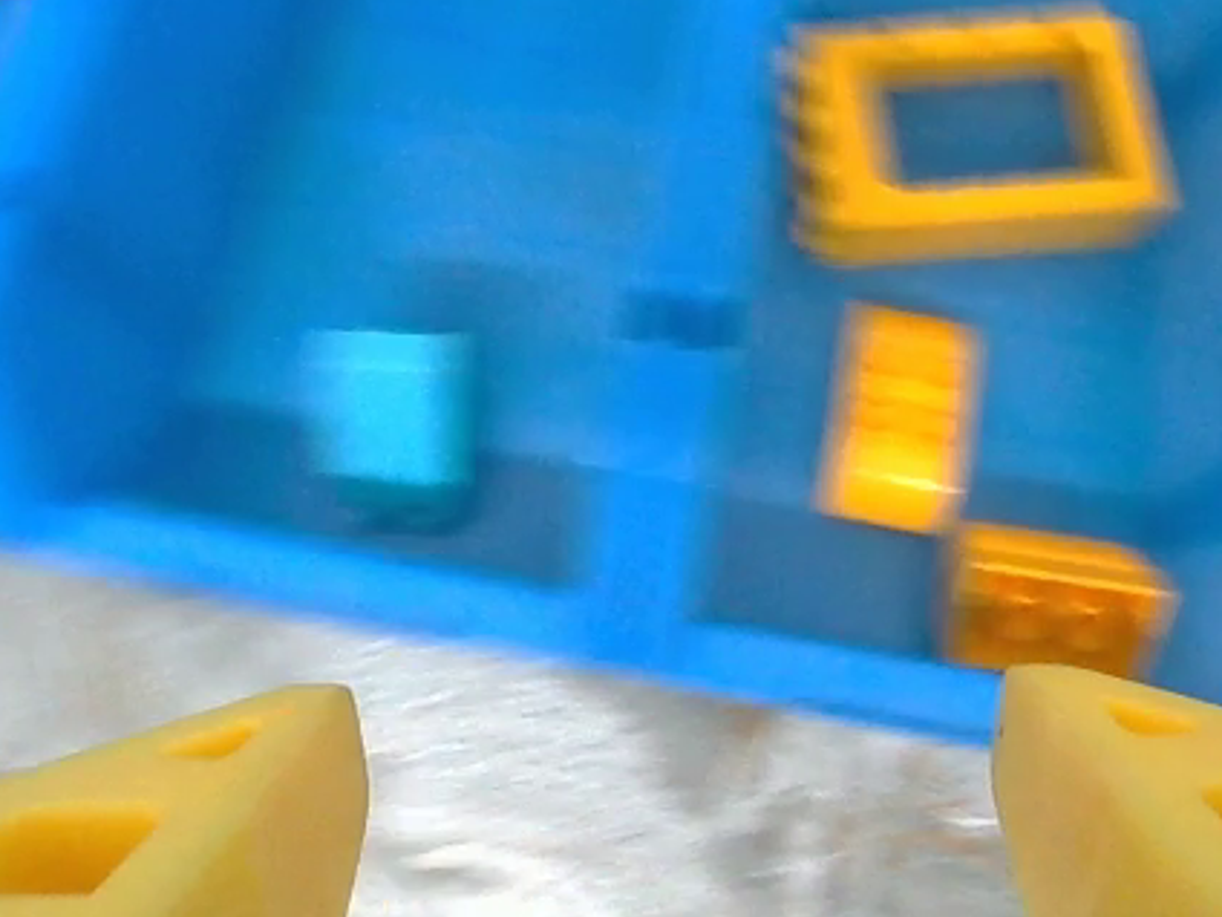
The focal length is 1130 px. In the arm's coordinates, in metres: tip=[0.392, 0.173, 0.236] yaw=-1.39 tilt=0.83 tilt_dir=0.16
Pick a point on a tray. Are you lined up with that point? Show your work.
Tray: pixel (834, 653)
Where the gripper would land if it went straight down: (663, 750)
Error right in the image ≈ 0.039 m
Error up in the image ≈ 0.019 m
Image right, in the arm's axes = (cos(yaw), sin(yaw)) = (cos(-1.39), sin(-1.39)) = (0.180, -0.984)
Image up, in the arm's axes = (-sin(yaw), cos(yaw)) = (0.984, 0.180)
Move = error right × image right + error up × image up = 0.039 × (0.180, -0.984) + 0.019 × (0.984, 0.180) = (0.026, -0.035) m
Goal = tip + move = (0.392, 0.173) + (0.026, -0.035) = (0.418, 0.138) m
Length of the move = √(0.026² + (-0.035)²) = 0.044 m
Lined up (within 0.02 m)? 0.044 ≥ 0.02, so no
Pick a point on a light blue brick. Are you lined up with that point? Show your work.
Light blue brick: pixel (387, 410)
Where the gripper would land if it went straight down: (663, 750)
Error right in the image ≈ -0.069 m
Error up in the image ≈ 0.082 m
Image right, in the arm's axes = (cos(yaw), sin(yaw)) = (cos(-1.39), sin(-1.39)) = (0.180, -0.984)
Image up, in the arm's axes = (-sin(yaw), cos(yaw)) = (0.984, 0.180)
Move = error right × image right + error up × image up = -0.069 × (0.180, -0.984) + 0.082 × (0.984, 0.180) = (0.068, 0.083) m
Goal = tip + move = (0.392, 0.173) + (0.068, 0.083) = (0.460, 0.256) m
Length of the move = √(0.068² + 0.083²) = 0.107 m
Lined up (within 0.02 m)? 0.107 ≥ 0.02, so no
